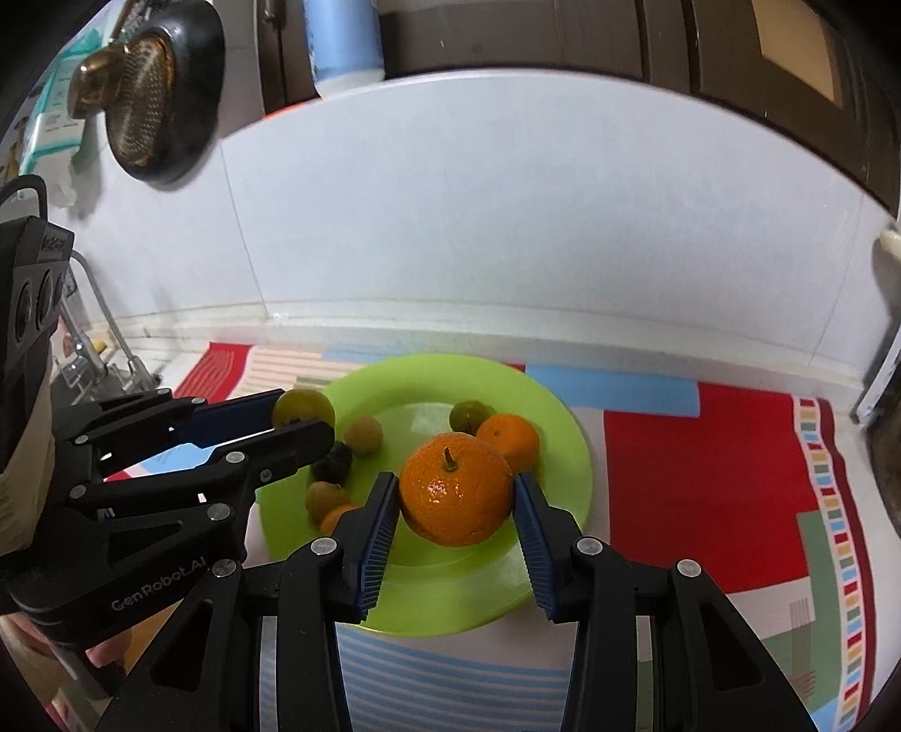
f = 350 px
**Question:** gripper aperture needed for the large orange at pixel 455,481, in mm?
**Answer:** 37 mm

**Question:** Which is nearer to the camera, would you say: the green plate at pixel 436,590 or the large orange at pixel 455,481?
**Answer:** The large orange

